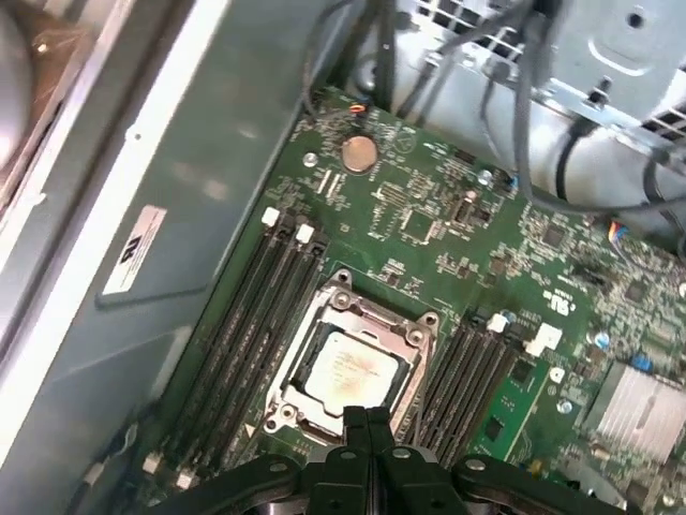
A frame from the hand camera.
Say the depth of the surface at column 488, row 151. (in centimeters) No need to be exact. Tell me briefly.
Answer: The surface at column 488, row 151 sits about 26 centimeters away.
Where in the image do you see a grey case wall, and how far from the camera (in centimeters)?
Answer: column 162, row 235, 15 centimeters
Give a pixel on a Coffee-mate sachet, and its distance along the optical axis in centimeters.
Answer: I'd need a view that shows the Coffee-mate sachet, and this one doesn't.
